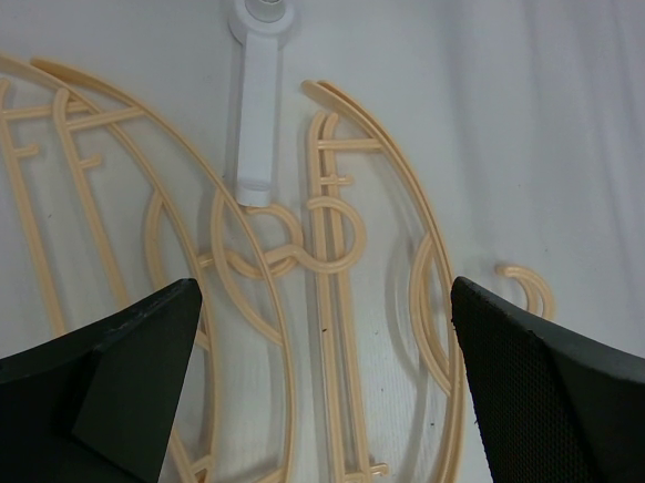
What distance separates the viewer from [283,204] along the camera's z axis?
14.60 inches

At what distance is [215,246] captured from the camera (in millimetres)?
333

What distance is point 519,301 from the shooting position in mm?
408

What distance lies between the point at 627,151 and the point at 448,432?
0.370 metres

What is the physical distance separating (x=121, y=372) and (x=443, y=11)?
490 mm

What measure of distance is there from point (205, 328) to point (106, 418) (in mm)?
250

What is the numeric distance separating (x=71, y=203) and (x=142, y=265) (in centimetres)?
7.3

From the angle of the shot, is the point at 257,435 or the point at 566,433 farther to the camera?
the point at 257,435

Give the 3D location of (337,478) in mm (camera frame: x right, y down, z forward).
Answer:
(11, 180, 331)

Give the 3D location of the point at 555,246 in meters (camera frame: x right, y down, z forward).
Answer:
(0.232, 0.005, 0.430)

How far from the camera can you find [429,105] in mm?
429

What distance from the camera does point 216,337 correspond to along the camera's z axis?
33.4cm

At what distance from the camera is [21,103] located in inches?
13.14

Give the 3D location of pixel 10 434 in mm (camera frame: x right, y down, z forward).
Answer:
(-46, 28, 63)

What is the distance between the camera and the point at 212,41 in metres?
0.385

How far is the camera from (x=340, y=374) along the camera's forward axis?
0.354 meters

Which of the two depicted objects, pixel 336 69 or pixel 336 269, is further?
pixel 336 69

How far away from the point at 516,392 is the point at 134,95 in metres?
0.363

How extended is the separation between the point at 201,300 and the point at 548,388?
11.3cm

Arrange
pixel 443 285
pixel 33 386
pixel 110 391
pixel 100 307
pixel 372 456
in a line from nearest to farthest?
pixel 33 386
pixel 110 391
pixel 100 307
pixel 372 456
pixel 443 285

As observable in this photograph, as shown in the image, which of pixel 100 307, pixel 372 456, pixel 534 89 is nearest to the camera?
pixel 100 307

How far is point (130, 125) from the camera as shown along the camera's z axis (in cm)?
35.1

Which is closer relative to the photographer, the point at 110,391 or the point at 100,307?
the point at 110,391
